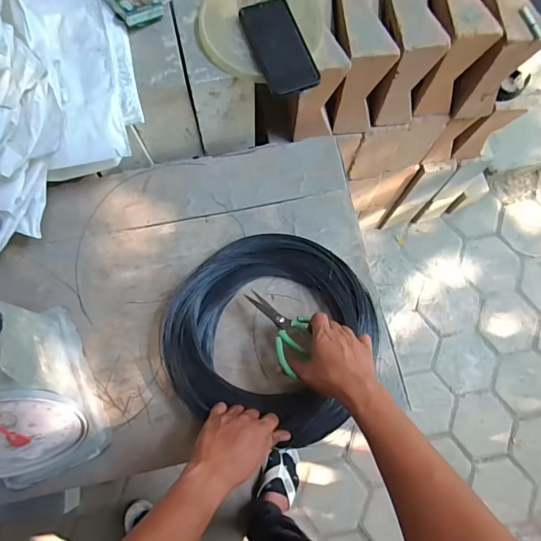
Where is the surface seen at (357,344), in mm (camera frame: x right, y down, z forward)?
(114, 99, 540)

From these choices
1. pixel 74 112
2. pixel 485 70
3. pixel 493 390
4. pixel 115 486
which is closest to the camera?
pixel 74 112

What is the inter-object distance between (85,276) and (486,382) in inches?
50.77

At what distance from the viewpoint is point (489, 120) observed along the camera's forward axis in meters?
0.972

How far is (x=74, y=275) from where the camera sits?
0.707 meters

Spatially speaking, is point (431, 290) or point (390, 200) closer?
point (390, 200)

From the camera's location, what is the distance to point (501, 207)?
155.7 cm

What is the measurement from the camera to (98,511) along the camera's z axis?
3.967 feet

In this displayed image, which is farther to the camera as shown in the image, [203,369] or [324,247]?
[324,247]

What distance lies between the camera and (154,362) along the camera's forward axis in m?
0.666

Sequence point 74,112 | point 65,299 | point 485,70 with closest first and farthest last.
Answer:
point 74,112
point 65,299
point 485,70

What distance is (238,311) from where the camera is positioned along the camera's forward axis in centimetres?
69.3

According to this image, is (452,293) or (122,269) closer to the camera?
(122,269)

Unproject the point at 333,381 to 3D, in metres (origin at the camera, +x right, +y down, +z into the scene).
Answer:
(0.075, 0.133, 0.482)

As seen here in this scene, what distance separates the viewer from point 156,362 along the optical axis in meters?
0.666

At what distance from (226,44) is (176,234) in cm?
30.8

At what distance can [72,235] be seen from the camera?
2.382 feet

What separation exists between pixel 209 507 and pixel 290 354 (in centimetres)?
22.8

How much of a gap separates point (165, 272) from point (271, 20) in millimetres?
426

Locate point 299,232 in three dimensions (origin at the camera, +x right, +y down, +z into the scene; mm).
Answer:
(52, -66, 736)

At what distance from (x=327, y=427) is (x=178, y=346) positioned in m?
0.258

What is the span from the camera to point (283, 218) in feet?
2.447

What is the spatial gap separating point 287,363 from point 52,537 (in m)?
1.131
